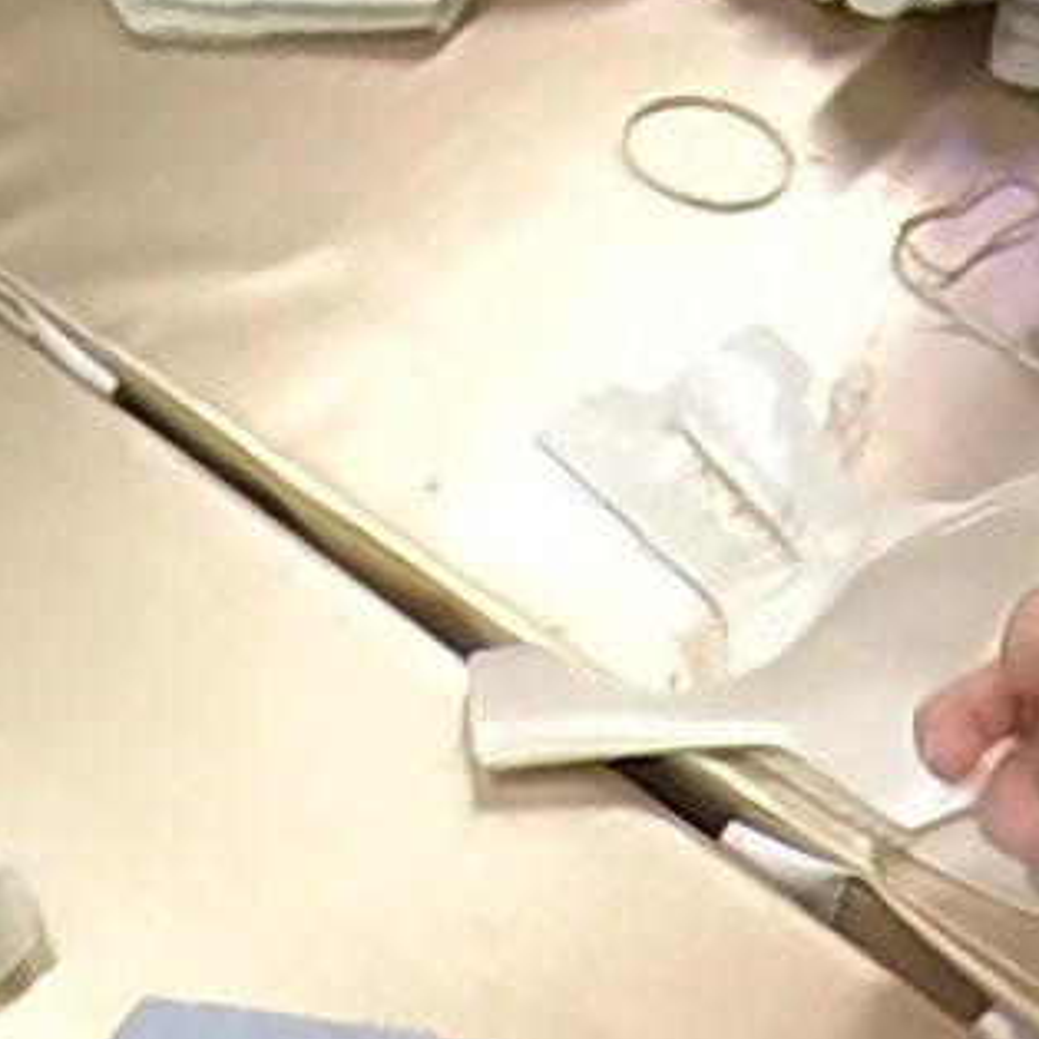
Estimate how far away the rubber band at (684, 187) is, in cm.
54.9
